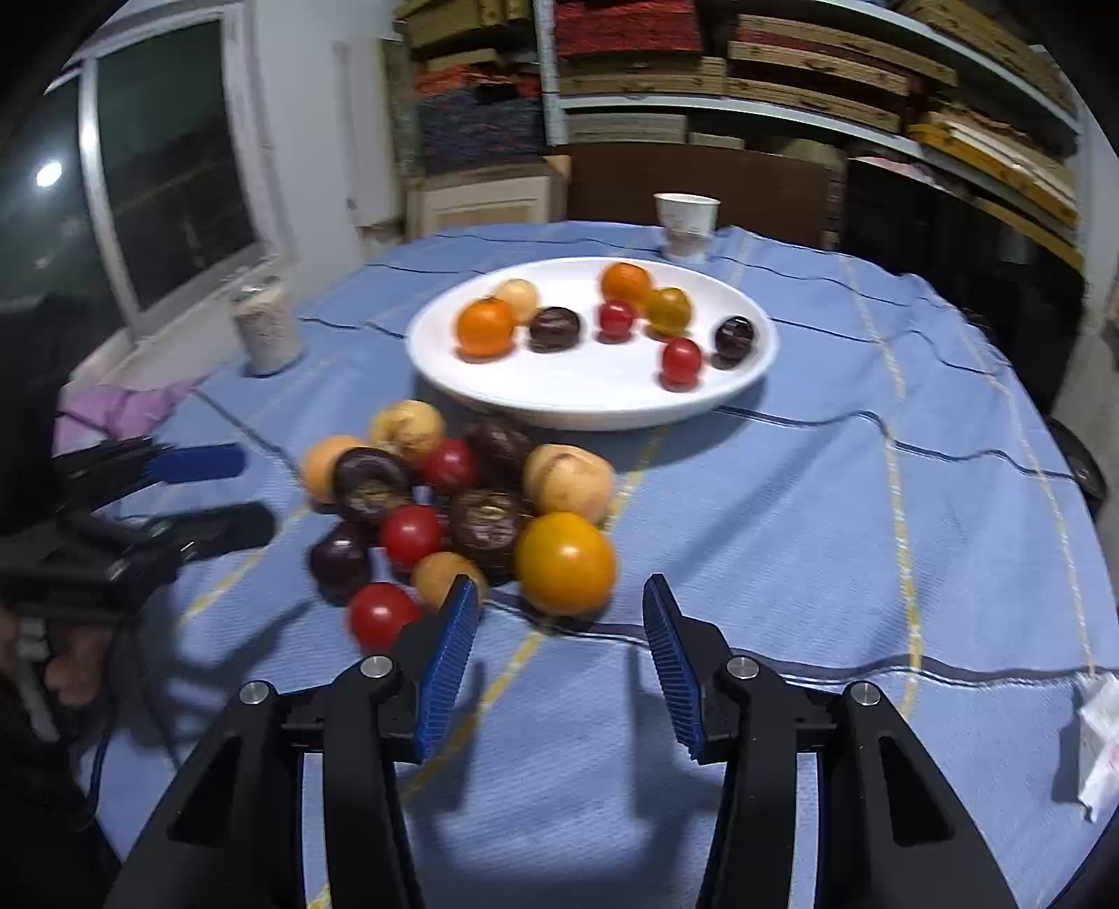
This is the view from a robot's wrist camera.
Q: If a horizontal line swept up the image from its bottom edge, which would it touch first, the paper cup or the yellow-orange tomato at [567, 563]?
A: the yellow-orange tomato
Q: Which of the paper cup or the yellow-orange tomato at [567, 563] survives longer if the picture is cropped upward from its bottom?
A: the paper cup
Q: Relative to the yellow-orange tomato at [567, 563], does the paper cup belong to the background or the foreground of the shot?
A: the background
